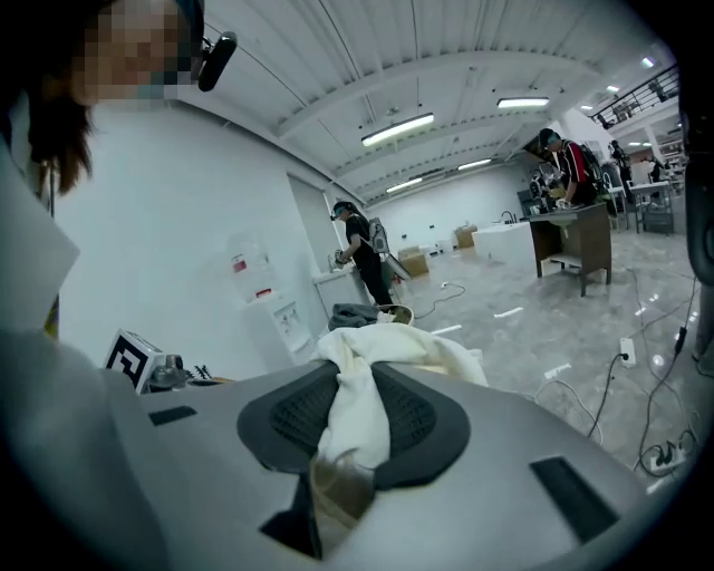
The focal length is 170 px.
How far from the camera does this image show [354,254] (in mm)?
1816

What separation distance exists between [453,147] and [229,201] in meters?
4.80

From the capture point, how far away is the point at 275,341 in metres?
0.98

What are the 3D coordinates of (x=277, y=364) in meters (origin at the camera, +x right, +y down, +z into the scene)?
(-0.564, 0.577, 1.030)

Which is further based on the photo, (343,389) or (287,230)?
(287,230)

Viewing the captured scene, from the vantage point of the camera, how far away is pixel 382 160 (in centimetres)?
331.2

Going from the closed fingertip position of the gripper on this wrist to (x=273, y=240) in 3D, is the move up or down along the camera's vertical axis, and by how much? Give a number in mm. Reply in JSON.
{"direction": "up", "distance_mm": 451}

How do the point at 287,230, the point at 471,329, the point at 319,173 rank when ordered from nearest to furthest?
the point at 471,329
the point at 287,230
the point at 319,173

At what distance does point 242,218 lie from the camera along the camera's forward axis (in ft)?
4.01

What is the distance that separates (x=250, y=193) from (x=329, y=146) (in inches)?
73.81

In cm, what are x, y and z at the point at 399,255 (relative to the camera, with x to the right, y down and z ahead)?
(97.7, -59.4, 392.8)

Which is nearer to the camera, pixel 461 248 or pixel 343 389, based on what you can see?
pixel 343 389

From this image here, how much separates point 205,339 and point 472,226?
574.7cm

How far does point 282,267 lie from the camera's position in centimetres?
156.1

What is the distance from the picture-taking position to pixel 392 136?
2.53 m

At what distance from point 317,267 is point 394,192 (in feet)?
12.56

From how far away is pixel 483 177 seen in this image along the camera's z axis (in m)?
3.83

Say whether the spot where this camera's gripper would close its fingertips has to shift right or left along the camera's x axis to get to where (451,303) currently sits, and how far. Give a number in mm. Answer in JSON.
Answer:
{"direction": "right", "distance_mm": 1082}

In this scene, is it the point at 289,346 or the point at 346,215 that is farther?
the point at 346,215

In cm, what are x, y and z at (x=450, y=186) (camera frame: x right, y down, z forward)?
(266.3, -275.0, 420.3)

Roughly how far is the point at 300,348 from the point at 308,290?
851mm

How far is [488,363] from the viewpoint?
0.84 metres

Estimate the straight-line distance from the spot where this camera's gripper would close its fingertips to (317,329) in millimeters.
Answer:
1780

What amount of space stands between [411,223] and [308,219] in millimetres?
3302

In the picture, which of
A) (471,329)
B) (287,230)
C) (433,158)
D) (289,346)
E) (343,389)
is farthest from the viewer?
(433,158)

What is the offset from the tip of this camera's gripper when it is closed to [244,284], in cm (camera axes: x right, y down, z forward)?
(-75.1, -2.5, 89.0)

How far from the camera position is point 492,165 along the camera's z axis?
3.63 m
